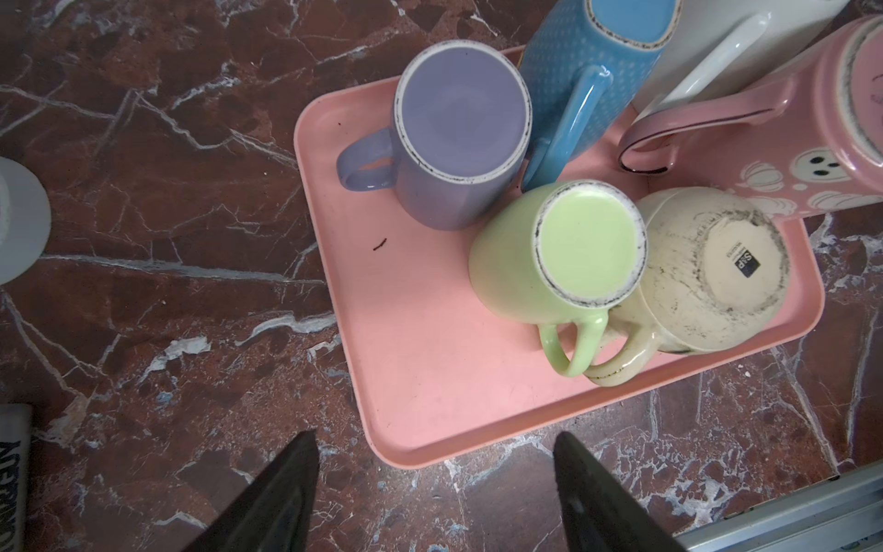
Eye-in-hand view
Input: How far forward along the tool axis does the lilac mug at 459,129 sit relative to the gripper's fingertips? Answer in inches. Use a full sentence.
Output: The fingertips would draw even with the lilac mug at 459,129 after a forward move of 5 inches.
Input: For this frame, decide whether the end effector is aligned with the light-green mug at 564,253 to within 2 inches. Return a boolean.
Output: false
Input: Please say if the lilac mug at 459,129 is on the left or right of the tool. Use a full sentence.
Output: Horizontally, the lilac mug at 459,129 is offset from the gripper to the right.
Input: How far vertically does the lilac mug at 459,129 sit from the gripper's forward line, in the gripper's own frame? Answer in inches. Use a full sentence.
Output: For the arm to point straight at the lilac mug at 459,129, its up/down shift in the gripper's own frame is 3 inches up.
Input: Still short of the light-green mug at 564,253 after the jaws advance 1.2 inches straight ahead? Return a boolean.
Output: true
